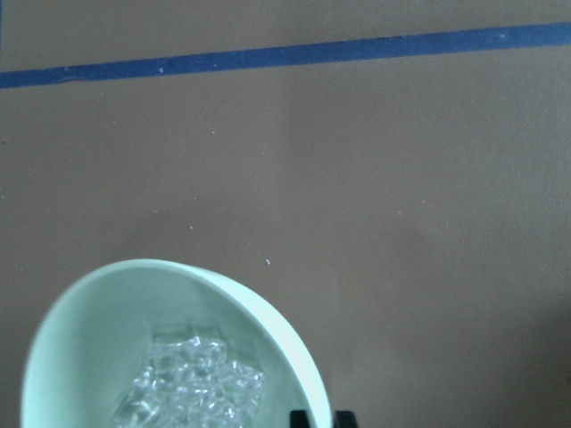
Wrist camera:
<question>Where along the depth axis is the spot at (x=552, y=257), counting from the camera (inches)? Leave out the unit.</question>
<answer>7</answer>
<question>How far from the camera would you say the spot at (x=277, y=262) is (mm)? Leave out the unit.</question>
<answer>205</answer>
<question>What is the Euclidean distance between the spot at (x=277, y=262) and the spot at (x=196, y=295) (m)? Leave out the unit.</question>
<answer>0.04</answer>
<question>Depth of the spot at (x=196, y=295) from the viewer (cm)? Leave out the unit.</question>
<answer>19</answer>
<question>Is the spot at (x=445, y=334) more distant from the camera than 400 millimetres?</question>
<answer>no</answer>
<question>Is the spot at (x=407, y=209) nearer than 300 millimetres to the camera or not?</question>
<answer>yes</answer>
